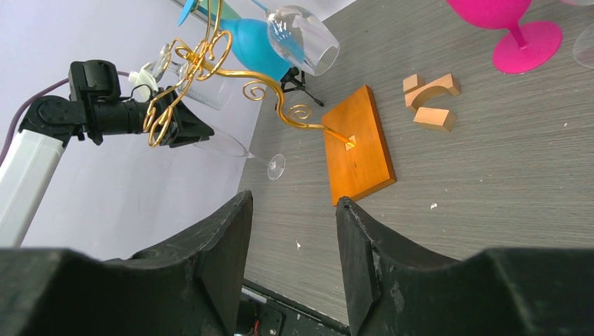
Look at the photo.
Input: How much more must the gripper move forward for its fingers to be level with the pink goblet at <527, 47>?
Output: I'd say 28.9 cm.
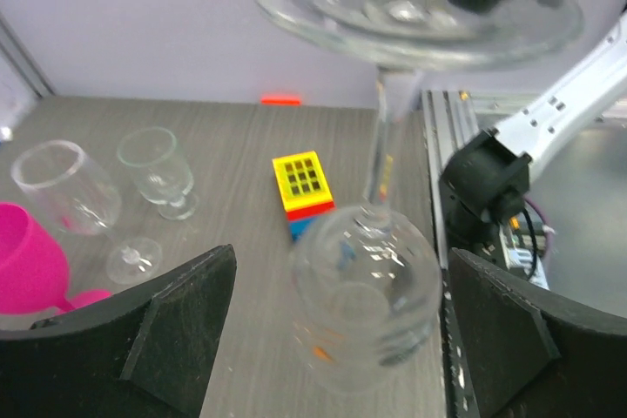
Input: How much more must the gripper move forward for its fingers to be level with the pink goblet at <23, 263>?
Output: I'd say 8.1 cm.
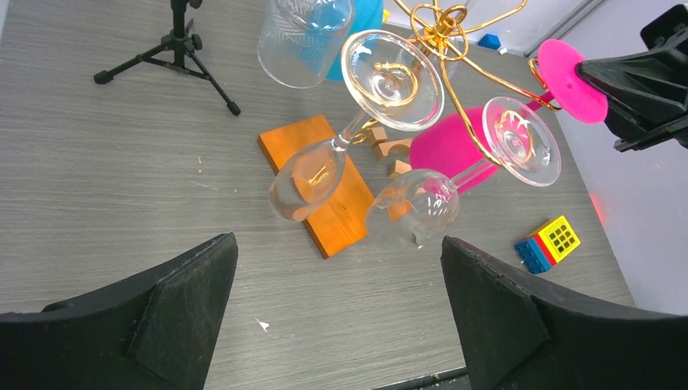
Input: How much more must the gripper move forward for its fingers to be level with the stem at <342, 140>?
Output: I'd say 12.2 cm.
